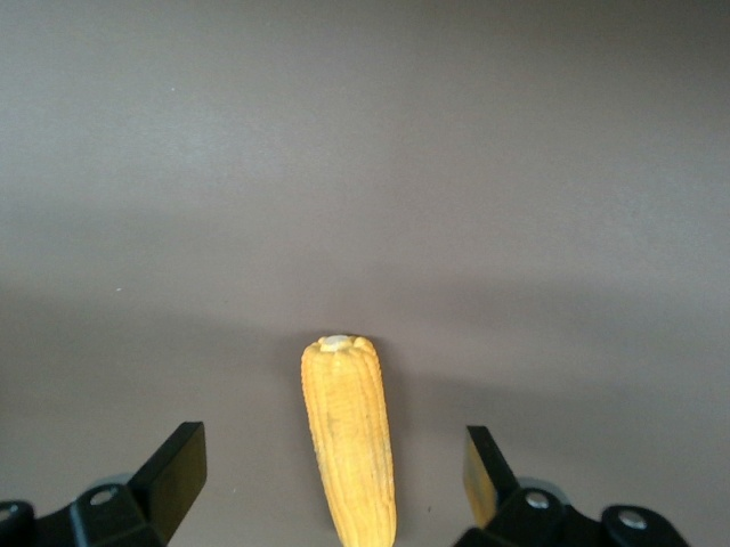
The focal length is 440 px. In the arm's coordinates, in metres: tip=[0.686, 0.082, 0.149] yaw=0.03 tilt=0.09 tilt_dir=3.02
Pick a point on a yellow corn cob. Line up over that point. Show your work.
Yellow corn cob: pixel (340, 365)
Spot straight below the gripper: (364, 351)
Gap right in the picture ≈ -0.014 m
Gap up in the picture ≈ -0.007 m
Picture right, in the arm's axes = (cos(yaw), sin(yaw)) = (cos(0.03), sin(0.03)) = (1.000, 0.030)
Picture up, in the arm's axes = (-sin(yaw), cos(yaw)) = (-0.030, 1.000)
Move = gap right * picture right + gap up * picture up = -0.014 * (1.000, 0.030) + (-0.007) * (-0.030, 1.000) = (-0.014, -0.007) m
Goal = tip + move = (0.686, 0.082) + (-0.014, -0.007) = (0.672, 0.075) m
Length of the move = sqrt((-0.014)^2 + (-0.007)^2) = 0.016 m
Lined up already (within 0.02 m)? 0.016 < 0.02, so yes
